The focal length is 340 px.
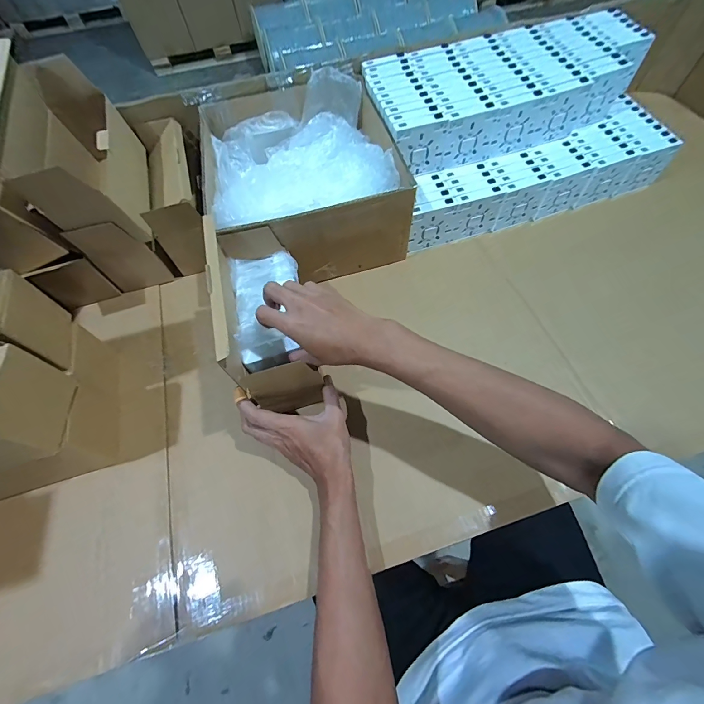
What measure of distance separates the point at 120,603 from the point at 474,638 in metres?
0.413

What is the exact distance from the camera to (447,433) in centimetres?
45.7

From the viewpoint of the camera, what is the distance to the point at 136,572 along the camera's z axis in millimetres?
408

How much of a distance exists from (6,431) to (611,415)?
28.44 inches

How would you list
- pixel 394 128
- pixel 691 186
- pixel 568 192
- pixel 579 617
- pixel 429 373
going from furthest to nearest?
pixel 691 186, pixel 568 192, pixel 394 128, pixel 579 617, pixel 429 373

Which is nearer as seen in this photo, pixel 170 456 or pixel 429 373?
pixel 429 373

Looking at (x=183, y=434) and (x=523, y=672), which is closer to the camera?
(x=523, y=672)

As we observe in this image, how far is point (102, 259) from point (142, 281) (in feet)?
0.246

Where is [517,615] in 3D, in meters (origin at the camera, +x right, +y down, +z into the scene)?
(0.200, 0.318, 0.408)

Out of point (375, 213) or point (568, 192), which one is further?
point (568, 192)

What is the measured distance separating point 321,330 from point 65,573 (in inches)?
17.12

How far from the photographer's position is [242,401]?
41.5 cm

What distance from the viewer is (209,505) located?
444 millimetres

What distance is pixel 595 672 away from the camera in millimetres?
342

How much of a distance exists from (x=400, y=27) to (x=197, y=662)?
3112 mm

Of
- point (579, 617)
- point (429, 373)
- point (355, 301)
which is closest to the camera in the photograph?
point (429, 373)

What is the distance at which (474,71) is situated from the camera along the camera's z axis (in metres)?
0.584

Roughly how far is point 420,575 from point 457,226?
1.933 ft

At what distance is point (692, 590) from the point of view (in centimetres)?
23.2

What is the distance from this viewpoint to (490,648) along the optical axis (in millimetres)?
369

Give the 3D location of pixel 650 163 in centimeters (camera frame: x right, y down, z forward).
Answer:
(54.8, -34.6, 62.0)

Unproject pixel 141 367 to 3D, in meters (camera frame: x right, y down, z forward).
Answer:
(-0.345, 0.025, 0.553)

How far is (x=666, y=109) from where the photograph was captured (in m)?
0.841
